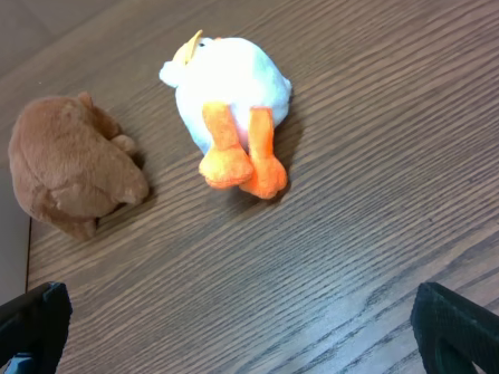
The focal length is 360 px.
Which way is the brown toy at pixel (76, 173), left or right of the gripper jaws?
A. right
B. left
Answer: B. left
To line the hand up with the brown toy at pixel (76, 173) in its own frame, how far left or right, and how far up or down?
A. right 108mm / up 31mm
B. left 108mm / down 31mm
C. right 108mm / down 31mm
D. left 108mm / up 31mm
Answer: B. left 108mm / down 31mm
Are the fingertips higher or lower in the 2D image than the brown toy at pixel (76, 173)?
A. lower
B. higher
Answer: A. lower
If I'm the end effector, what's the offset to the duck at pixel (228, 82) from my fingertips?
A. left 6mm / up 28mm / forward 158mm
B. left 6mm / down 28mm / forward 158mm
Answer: A. left 6mm / up 28mm / forward 158mm
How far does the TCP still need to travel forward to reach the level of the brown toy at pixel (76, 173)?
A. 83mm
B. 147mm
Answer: B. 147mm
